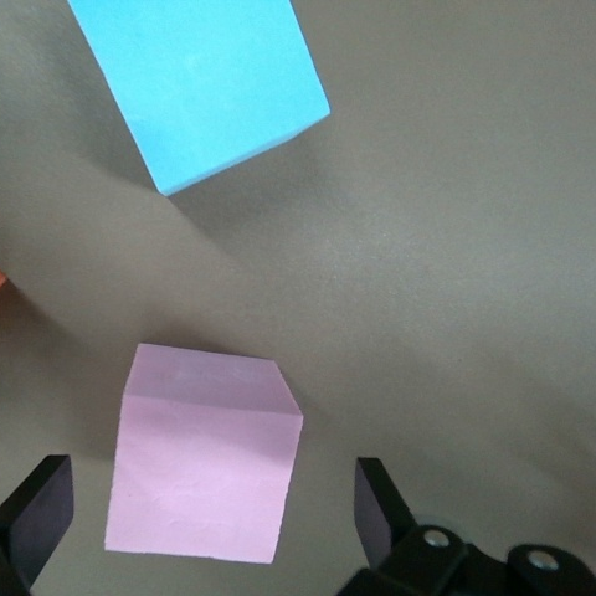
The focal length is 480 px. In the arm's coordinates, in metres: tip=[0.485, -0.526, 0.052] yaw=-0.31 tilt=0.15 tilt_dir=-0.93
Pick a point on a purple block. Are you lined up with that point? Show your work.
Purple block: pixel (210, 425)
Spot straight below the gripper: (212, 481)
Offset right in the image ≈ 0.001 m
Offset up in the image ≈ 0.021 m
Image right, in the arm's axes = (cos(yaw), sin(yaw)) = (cos(-0.31), sin(-0.31)) = (0.952, -0.305)
Image up, in the arm's axes = (-sin(yaw), cos(yaw)) = (0.305, 0.952)
Move = offset right × image right + offset up × image up = 0.001 × (0.952, -0.305) + 0.021 × (0.305, 0.952) = (0.007, 0.020) m
Target = tip + move = (0.485, -0.526) + (0.007, 0.020) = (0.492, -0.506) m
Distance to move = √(0.007² + 0.020²) = 0.021 m
Lined up (within 0.02 m)? 0.021 ≥ 0.02, so no
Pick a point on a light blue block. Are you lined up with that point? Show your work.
Light blue block: pixel (212, 81)
Spot straight below the gripper: (212, 481)
Offset right in the image ≈ 0.005 m
Offset up in the image ≈ 0.130 m
Image right, in the arm's axes = (cos(yaw), sin(yaw)) = (cos(-0.31), sin(-0.31)) = (0.952, -0.305)
Image up, in the arm's axes = (-sin(yaw), cos(yaw)) = (0.305, 0.952)
Move = offset right × image right + offset up × image up = 0.005 × (0.952, -0.305) + 0.130 × (0.305, 0.952) = (0.044, 0.122) m
Target = tip + move = (0.485, -0.526) + (0.044, 0.122) = (0.529, -0.404) m
Distance to move = √(0.044² + 0.122²) = 0.130 m
Lined up (within 0.02 m)? 0.130 ≥ 0.02, so no
